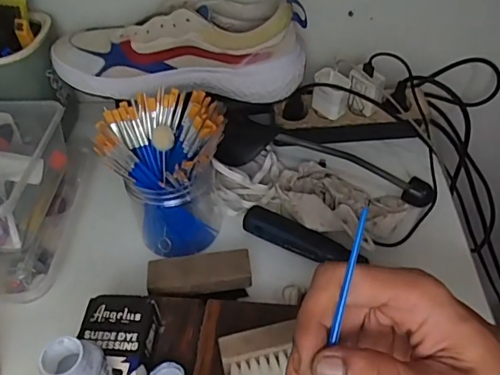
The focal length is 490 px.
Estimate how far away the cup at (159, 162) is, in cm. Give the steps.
Edges: (162, 89), (162, 256)
True size ≈ 17.0 cm
Size in pixels = 256 - 89 = 167 px
Depth = focal length * true size / size in pixels = 490 * 17.0 / 167 = 49.9 cm
